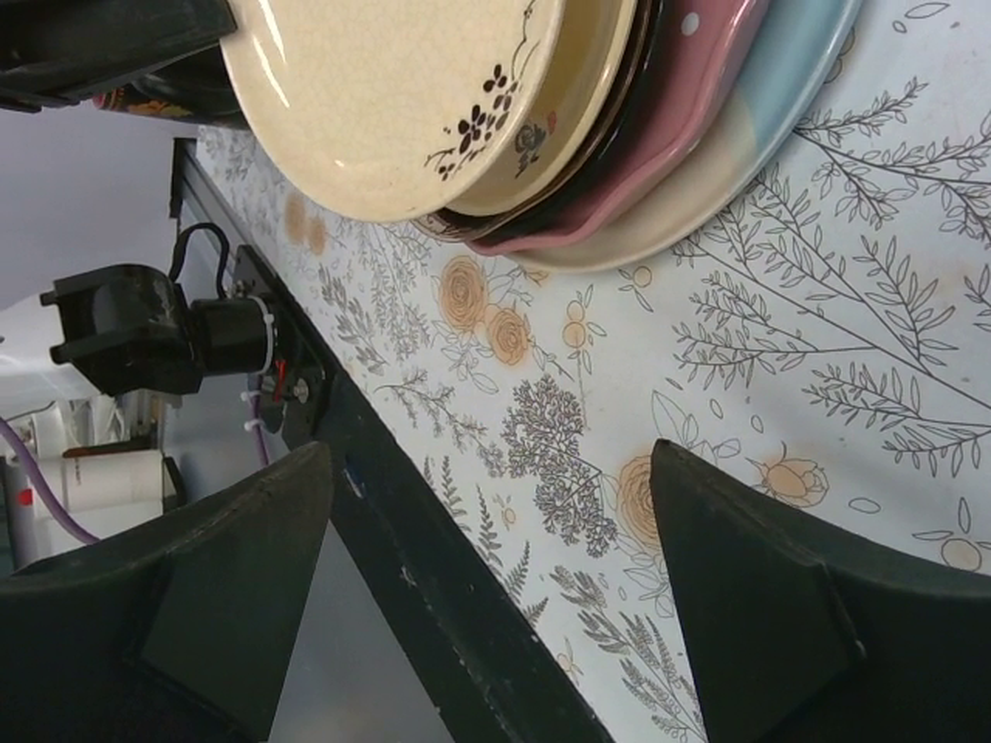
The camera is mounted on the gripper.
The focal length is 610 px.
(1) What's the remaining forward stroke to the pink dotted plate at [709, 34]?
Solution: About 10.6 cm along the axis.
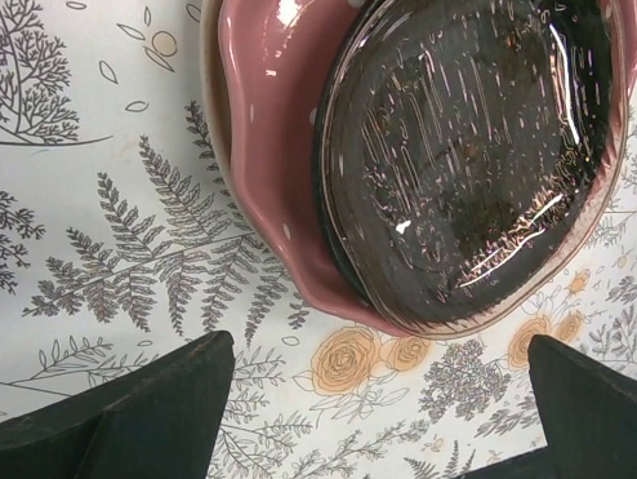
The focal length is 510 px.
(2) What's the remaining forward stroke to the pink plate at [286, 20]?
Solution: About 7.8 cm along the axis.
